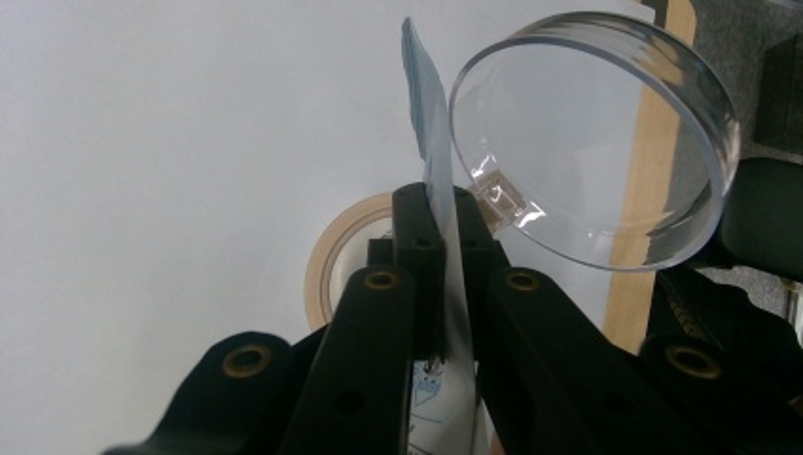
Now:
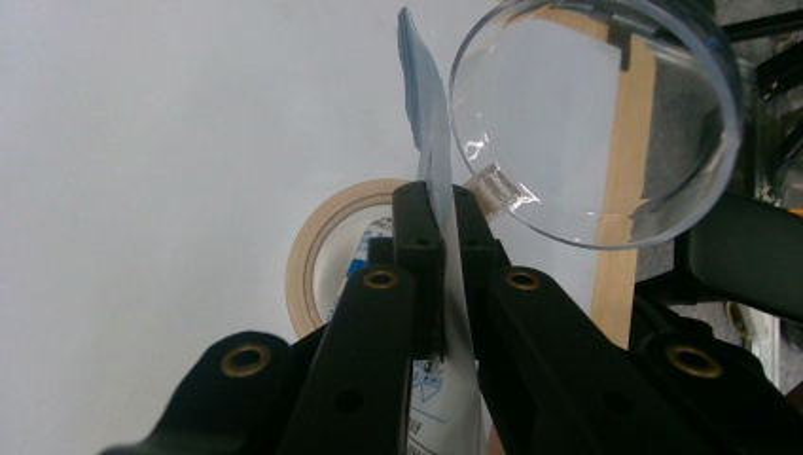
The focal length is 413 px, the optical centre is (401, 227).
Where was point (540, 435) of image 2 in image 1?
on the gripper
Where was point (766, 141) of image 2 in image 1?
out of view
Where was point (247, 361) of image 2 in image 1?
on the gripper
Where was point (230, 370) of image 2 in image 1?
on the gripper
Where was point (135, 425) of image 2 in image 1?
hidden
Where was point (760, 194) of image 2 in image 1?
out of view
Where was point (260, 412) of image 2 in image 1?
on the gripper
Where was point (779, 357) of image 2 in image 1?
out of view
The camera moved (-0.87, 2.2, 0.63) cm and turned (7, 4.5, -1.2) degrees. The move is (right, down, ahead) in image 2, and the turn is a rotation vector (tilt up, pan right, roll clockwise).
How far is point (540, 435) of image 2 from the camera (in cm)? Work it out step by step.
Same point in image 1: it moves with the camera, so can't triangulate
Depth by eye ≈ 5.9 cm
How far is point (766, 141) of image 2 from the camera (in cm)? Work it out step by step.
Same point in image 1: out of view, so can't triangulate
Depth by eye ≈ 116.3 cm
